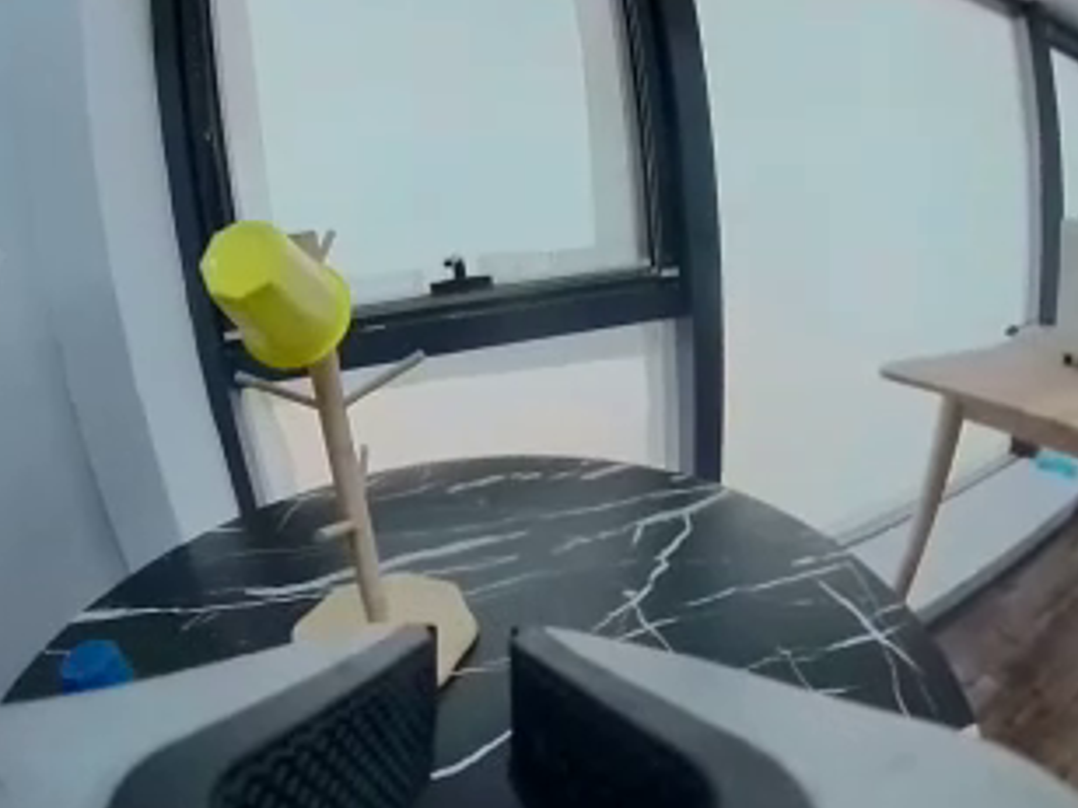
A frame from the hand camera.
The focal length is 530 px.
Measure the width of the yellow cup at column 278, row 295 from the image.
[A] 8.5 centimetres
[B] 5.2 centimetres
B
